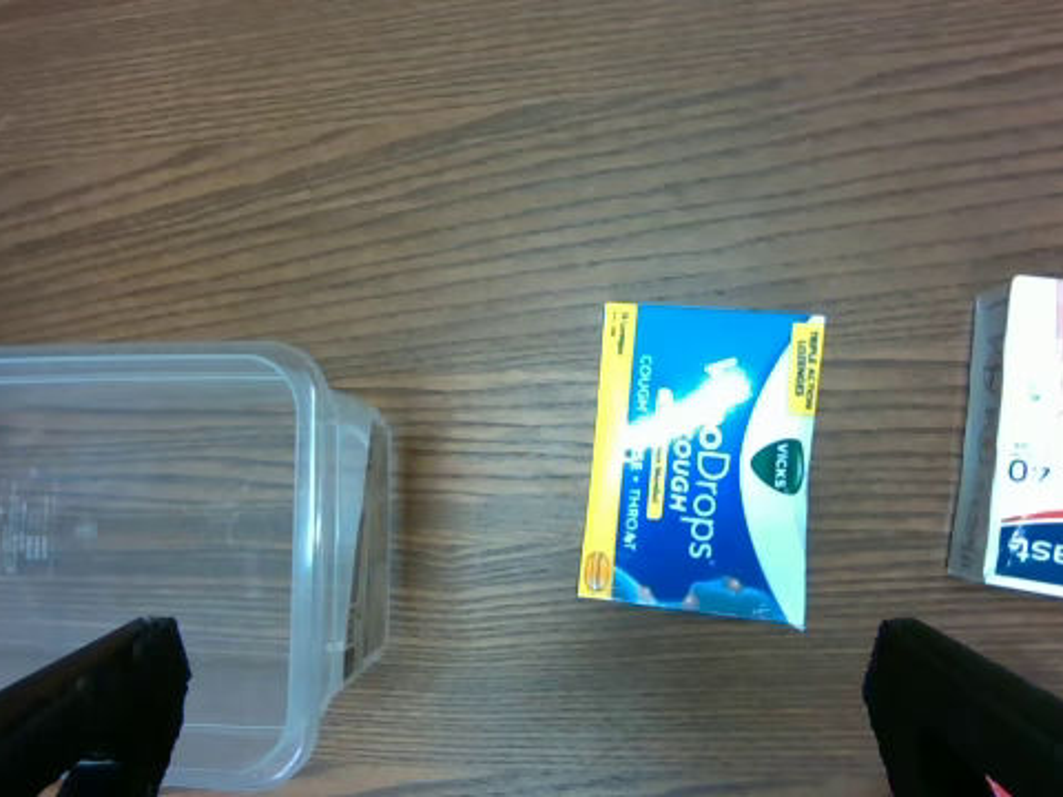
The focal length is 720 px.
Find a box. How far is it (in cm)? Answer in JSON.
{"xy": [707, 397], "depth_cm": 26.5}
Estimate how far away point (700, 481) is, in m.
0.26
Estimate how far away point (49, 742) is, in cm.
7.0
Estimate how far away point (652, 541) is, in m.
0.26
